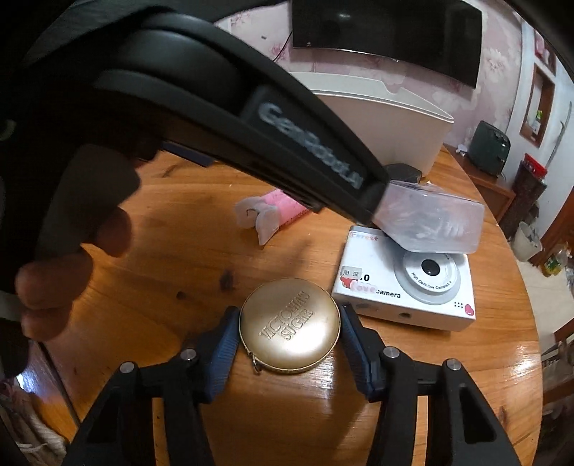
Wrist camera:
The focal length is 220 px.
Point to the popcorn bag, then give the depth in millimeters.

No popcorn bag in view, so I can't say.

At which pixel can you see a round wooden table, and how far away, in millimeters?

161,269, 145 mm

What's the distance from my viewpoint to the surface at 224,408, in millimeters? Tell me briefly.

I'd estimate 90 mm.

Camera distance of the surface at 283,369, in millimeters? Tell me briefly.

96 mm, roughly.

